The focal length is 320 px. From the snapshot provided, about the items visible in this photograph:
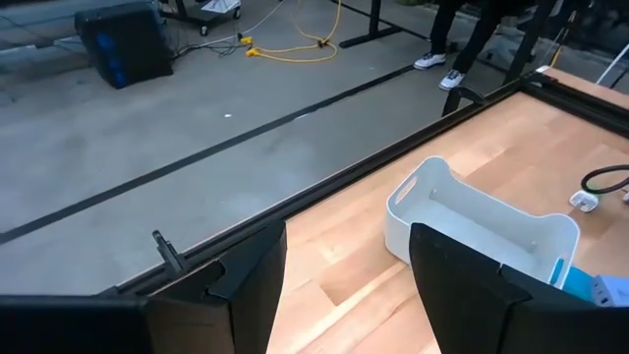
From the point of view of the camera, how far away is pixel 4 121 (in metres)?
2.14

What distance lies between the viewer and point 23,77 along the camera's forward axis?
100.89 inches

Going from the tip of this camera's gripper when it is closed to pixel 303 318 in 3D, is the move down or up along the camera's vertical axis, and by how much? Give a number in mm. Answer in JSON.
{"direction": "down", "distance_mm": 143}

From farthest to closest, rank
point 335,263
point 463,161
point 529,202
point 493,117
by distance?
point 493,117, point 463,161, point 529,202, point 335,263

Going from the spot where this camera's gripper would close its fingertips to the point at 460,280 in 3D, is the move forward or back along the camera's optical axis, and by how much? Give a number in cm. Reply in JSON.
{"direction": "back", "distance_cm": 3.5}

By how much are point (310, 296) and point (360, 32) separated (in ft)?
10.87

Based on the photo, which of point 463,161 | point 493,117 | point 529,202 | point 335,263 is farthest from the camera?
point 493,117

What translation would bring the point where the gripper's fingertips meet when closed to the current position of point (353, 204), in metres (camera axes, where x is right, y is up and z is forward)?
(0.046, -0.018, 0.388)

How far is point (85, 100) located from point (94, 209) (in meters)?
1.19

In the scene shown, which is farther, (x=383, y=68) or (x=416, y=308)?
(x=383, y=68)

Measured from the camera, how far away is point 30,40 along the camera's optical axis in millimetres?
2296

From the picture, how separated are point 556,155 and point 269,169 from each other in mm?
1432

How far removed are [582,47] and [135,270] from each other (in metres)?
3.48

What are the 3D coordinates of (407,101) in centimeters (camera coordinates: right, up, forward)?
(66.3, 57.9, 234.0)

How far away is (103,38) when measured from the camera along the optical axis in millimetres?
2196

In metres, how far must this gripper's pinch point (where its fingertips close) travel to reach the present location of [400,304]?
0.32

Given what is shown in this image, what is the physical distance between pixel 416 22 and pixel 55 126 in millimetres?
3395

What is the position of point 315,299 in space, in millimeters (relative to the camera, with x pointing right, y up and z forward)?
(-2, -146, 390)

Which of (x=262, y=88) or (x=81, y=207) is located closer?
(x=81, y=207)

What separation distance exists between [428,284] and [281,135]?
78.79 inches

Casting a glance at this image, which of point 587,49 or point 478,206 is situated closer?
point 478,206

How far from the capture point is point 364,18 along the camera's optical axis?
352.4 cm

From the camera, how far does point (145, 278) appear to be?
39.1cm

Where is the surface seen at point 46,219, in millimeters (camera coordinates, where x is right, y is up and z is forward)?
(-1338, -194, 1555)

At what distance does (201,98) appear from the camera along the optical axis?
2.35 m

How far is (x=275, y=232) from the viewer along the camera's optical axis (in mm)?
95

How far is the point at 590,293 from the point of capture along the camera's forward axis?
1.236ft
